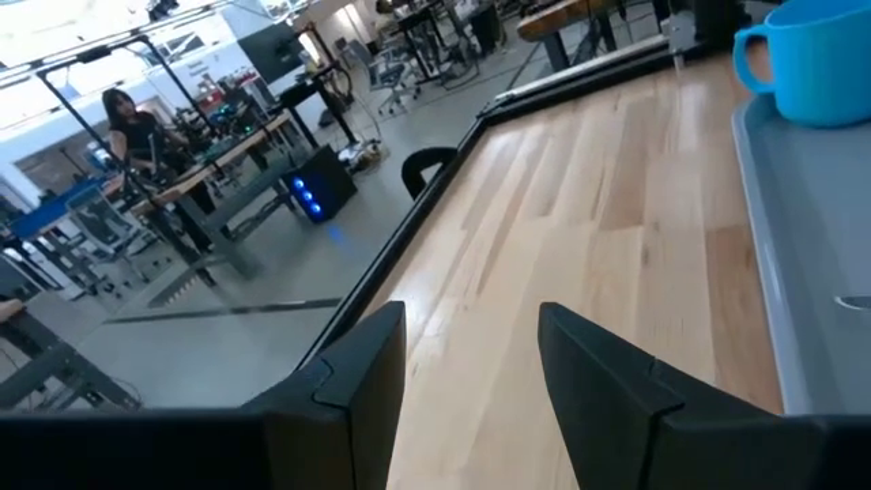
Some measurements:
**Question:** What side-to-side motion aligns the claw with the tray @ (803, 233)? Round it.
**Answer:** Right: 23 cm.

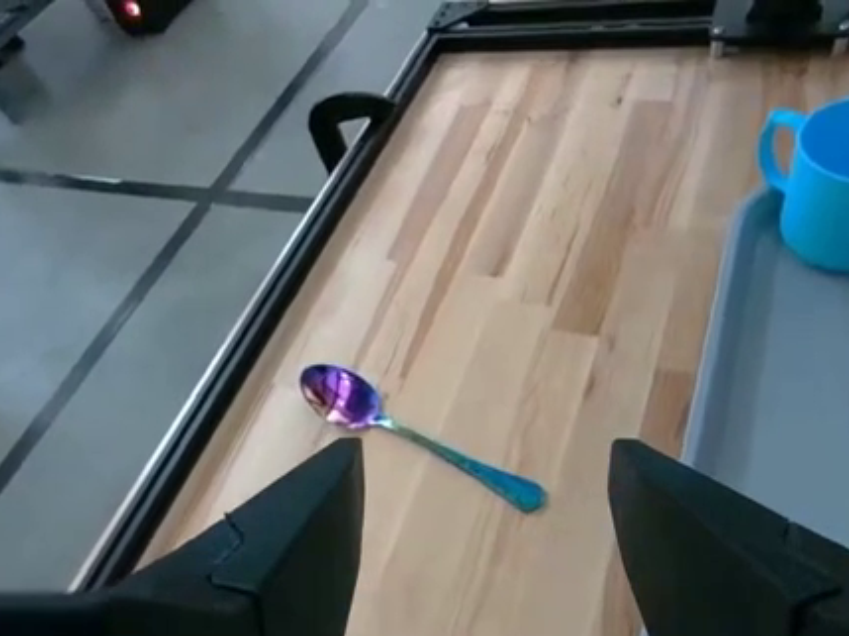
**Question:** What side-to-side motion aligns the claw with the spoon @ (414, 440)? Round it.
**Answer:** Left: 3 cm.

